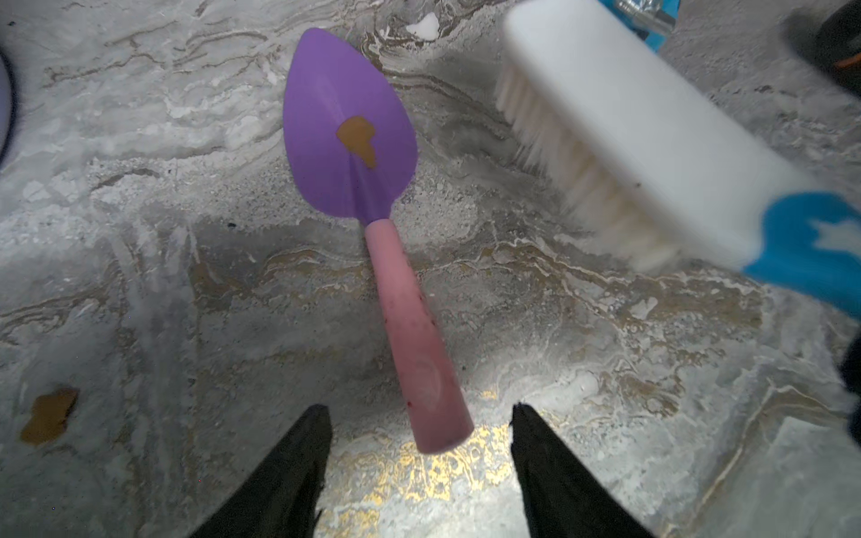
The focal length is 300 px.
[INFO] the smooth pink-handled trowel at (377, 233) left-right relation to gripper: left
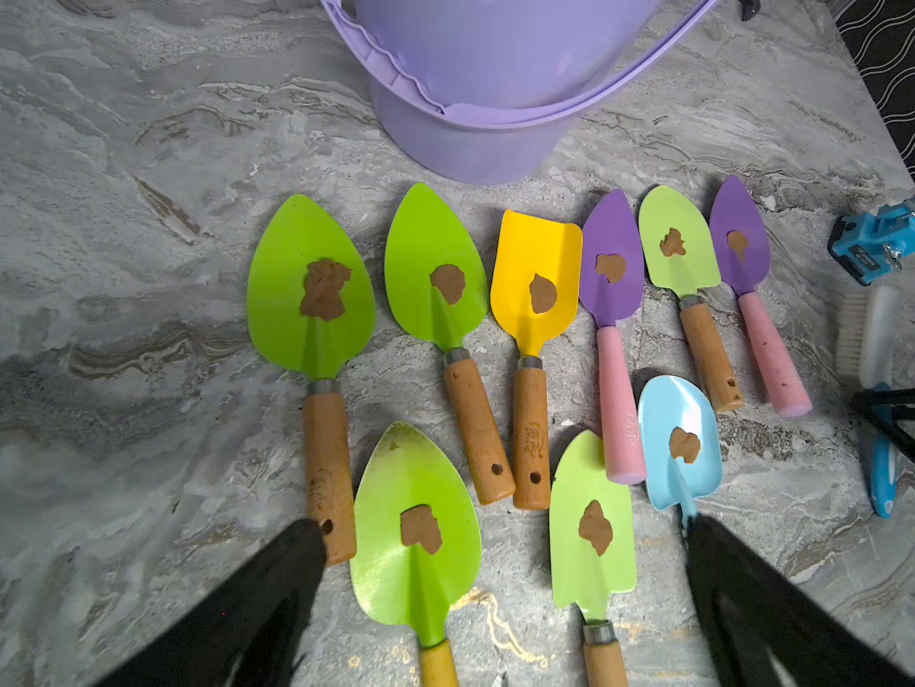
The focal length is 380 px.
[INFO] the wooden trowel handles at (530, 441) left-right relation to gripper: right
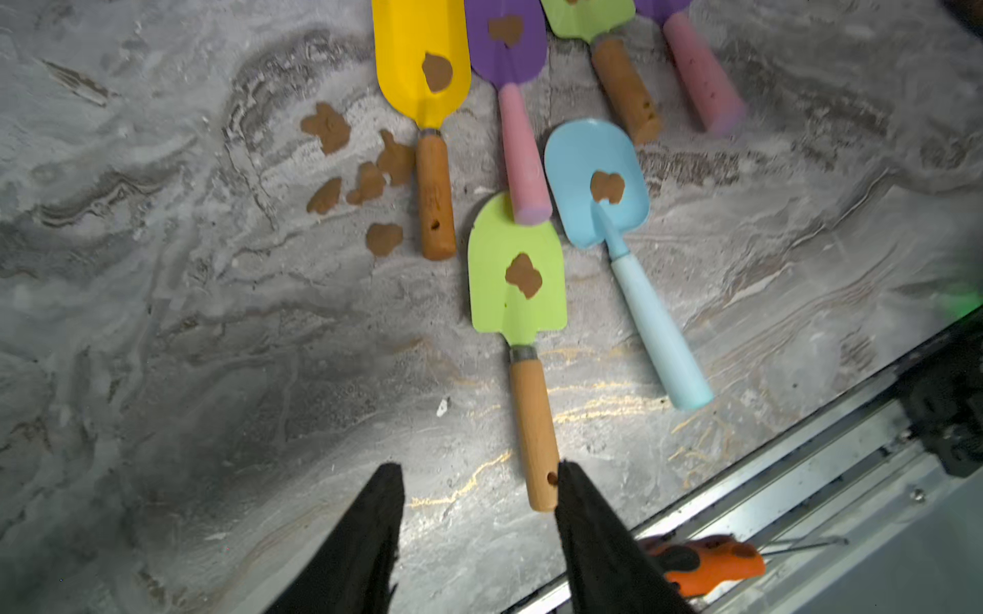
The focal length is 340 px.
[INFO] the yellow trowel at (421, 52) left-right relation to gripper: left
